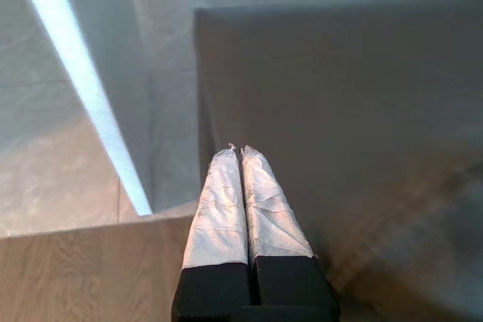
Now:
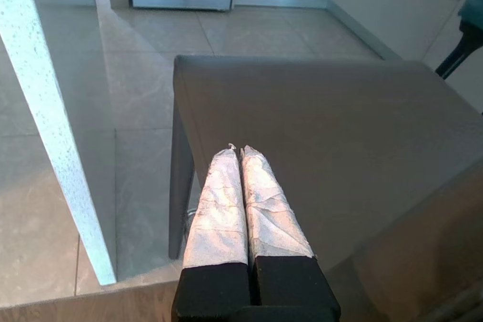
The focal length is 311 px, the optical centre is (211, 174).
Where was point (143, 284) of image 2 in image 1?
[176, 215]
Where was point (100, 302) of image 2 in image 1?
[139, 229]
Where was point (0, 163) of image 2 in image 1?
[48, 107]
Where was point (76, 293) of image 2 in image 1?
[119, 221]
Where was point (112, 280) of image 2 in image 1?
[148, 212]
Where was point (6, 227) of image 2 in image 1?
[58, 165]
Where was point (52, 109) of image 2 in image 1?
[80, 58]
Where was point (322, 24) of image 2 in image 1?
out of view
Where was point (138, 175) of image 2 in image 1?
[171, 117]
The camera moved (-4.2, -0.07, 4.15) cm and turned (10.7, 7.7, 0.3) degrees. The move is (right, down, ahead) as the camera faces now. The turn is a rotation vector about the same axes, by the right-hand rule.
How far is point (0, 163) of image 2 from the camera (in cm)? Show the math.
Same point in image 1: (48, 107)
Lens distortion: small
Corrected for the turn = (48, 107) rotated by (-10.7, -7.7, -0.3) degrees = (-5, 164)
Parallax in x = -5 - 0 = -5 px, too small to triangulate
Depth by eye ≈ 99.4 cm
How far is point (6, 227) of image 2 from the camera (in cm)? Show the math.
Same point in image 1: (58, 165)
Lens distortion: small
Corrected for the turn = (58, 165) rotated by (-10.7, -7.7, -0.3) degrees = (0, 226)
Parallax in x = 0 - 6 = -6 px, too small to triangulate
Depth by eye ≈ 84.8 cm
